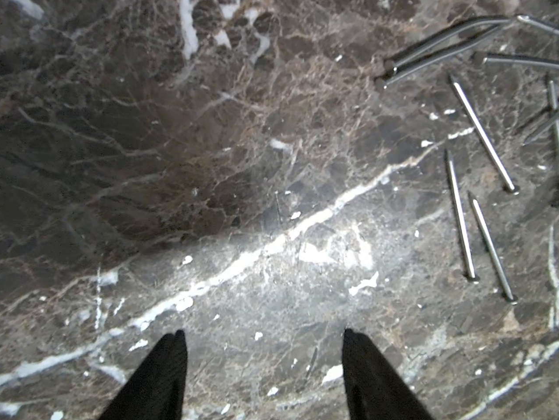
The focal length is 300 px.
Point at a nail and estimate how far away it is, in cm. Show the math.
Position in the image: (512, 188)
Edge pixels: (449, 77), (514, 194)
Size in the image = √((514 - 449)² + (194 - 77)²) = 134 px
Actual size ≈ 7.4 cm
Distance = focal length × actual size / size in the image = 300 × 7.4 / 134 = 16.6 cm
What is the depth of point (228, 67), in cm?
12.7
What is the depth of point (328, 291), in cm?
15.7
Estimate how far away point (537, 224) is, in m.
0.179
